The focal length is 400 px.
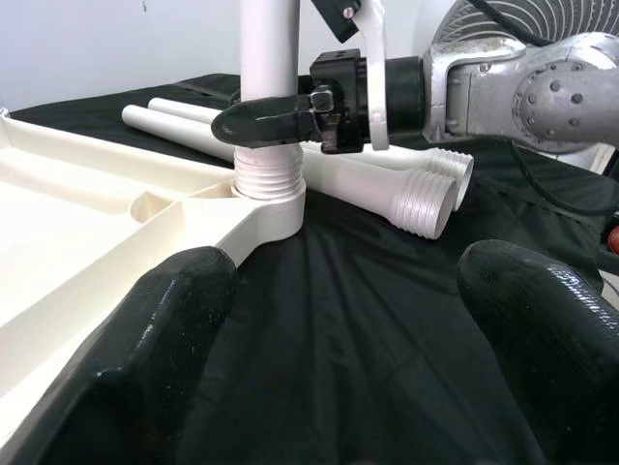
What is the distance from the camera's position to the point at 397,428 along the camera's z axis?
183mm

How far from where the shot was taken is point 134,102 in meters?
0.513

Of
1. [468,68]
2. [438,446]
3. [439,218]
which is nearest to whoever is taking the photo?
[438,446]

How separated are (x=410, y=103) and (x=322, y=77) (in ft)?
0.172

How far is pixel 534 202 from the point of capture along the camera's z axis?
369mm

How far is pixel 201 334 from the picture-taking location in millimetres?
79

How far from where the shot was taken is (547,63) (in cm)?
19.6

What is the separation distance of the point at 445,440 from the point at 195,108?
14.89 inches

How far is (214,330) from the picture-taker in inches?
3.41

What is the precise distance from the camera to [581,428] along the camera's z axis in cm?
6.1

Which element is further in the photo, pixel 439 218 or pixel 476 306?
pixel 439 218

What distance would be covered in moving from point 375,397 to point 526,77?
0.181 metres

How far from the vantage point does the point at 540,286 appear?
0.238 feet

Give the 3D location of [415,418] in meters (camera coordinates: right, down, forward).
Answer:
(0.049, 0.091, 0.188)

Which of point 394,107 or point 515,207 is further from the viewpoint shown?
point 515,207

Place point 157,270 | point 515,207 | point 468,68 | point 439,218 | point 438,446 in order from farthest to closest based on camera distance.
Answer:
point 515,207 → point 439,218 → point 468,68 → point 438,446 → point 157,270

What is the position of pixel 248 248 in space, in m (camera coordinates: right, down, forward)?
(-0.046, 0.013, 0.274)

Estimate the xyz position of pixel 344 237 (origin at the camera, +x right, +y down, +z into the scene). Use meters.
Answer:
(0.024, 0.006, 0.306)

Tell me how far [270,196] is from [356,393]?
0.141 m

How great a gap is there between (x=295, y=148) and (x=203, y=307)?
206mm

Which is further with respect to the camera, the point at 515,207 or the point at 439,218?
the point at 515,207

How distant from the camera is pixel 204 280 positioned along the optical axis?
8.2 centimetres

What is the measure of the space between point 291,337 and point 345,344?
0.031 metres
